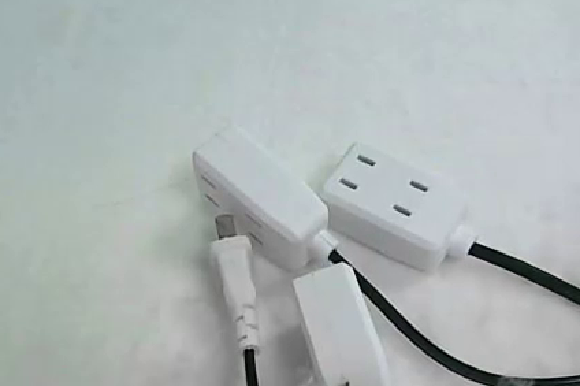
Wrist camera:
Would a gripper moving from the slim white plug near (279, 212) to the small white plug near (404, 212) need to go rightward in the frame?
yes
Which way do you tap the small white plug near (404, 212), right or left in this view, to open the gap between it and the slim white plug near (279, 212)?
right
